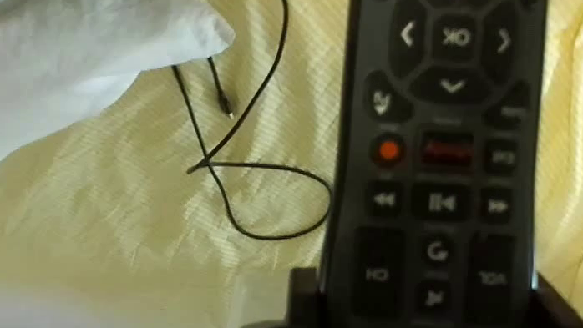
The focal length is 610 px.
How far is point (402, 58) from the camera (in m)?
0.137
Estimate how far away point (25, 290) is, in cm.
95.7
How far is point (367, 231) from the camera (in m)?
0.140
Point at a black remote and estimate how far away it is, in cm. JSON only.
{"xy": [438, 174], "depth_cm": 13.7}
